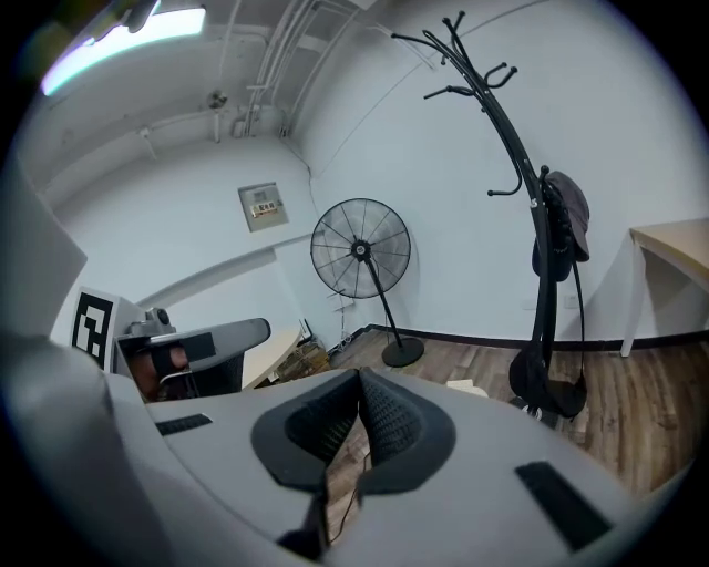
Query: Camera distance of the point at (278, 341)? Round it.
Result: 0.86 meters.
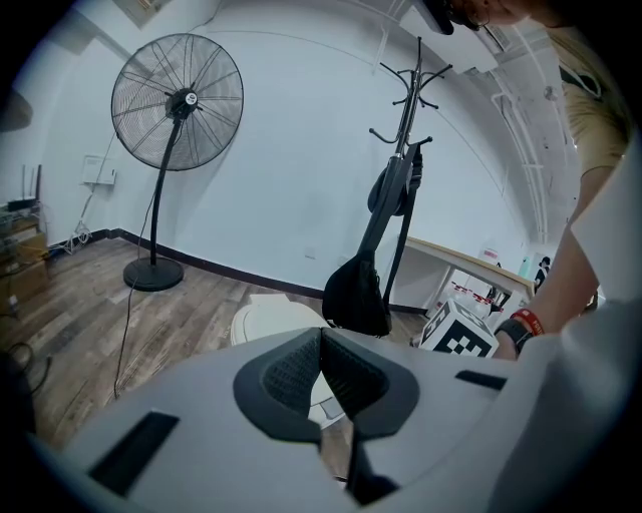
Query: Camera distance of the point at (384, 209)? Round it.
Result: 0.50 meters.
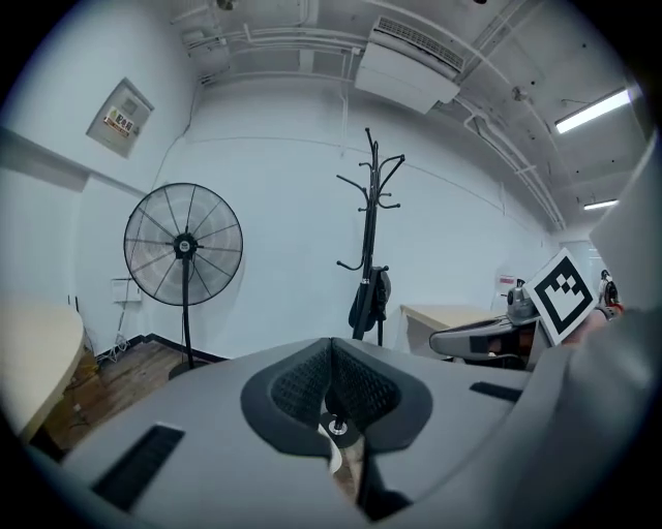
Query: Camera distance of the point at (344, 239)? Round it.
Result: 1.34 meters.
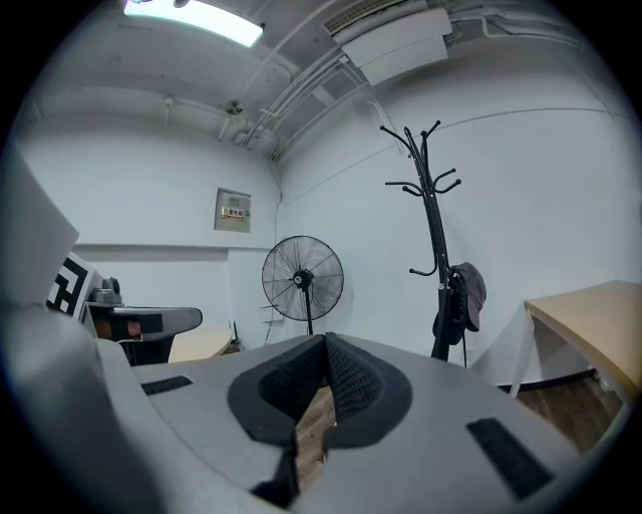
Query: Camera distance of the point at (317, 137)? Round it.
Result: 1.80 meters.
